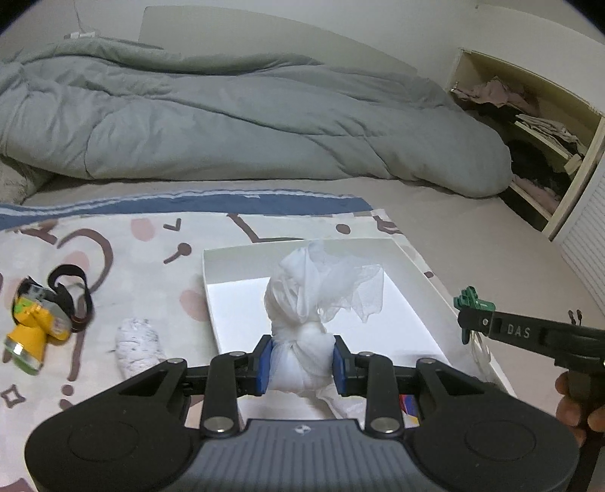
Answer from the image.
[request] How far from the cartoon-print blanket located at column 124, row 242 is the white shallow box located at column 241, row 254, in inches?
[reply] 6.2 in.
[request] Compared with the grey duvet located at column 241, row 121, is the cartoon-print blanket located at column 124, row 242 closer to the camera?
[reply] Yes.
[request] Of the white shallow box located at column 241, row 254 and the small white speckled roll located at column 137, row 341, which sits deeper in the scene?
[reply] The white shallow box.
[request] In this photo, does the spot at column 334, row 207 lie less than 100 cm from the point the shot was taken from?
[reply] Yes.
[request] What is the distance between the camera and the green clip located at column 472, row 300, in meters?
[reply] 0.220 m.
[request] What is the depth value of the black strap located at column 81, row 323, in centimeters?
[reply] 23.1 cm.
